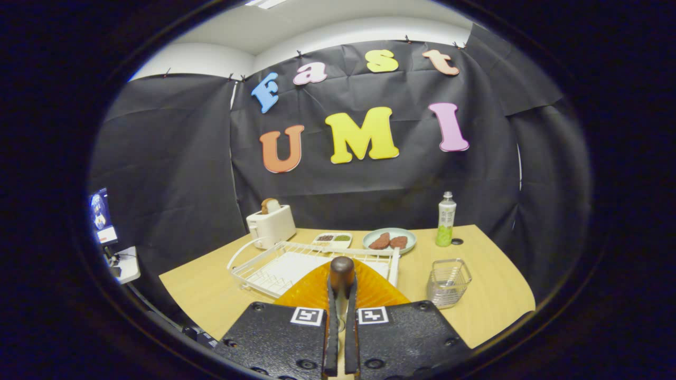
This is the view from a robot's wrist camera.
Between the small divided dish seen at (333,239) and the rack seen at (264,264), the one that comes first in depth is the rack.
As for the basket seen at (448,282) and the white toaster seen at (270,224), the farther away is the white toaster.
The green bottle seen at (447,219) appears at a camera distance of forty-nine centimetres.
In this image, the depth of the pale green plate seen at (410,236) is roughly sixty-two centimetres.
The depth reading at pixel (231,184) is one hundred one centimetres.
